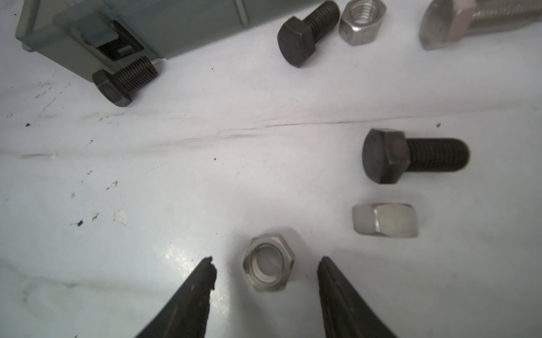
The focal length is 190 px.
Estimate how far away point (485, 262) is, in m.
0.085
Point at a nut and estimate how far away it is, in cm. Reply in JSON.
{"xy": [266, 282], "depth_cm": 9.4}
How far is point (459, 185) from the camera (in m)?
0.093
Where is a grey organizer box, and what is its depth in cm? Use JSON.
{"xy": [93, 35], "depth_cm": 12.8}
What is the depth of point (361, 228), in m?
0.086
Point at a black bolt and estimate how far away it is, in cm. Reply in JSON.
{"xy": [300, 34], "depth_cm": 10.9}
